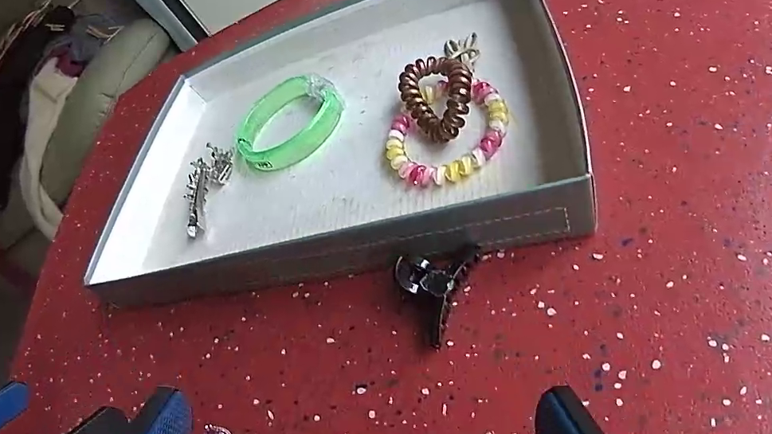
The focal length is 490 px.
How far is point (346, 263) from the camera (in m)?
0.22
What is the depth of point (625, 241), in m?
0.17
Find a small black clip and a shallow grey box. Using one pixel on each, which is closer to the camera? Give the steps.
Small black clip: pixel (424, 281), depth: about 18.6 cm
Shallow grey box: pixel (335, 213), depth: about 24.8 cm
Depths: 18.6 < 24.8
Answer: small black clip
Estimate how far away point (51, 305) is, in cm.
37.2
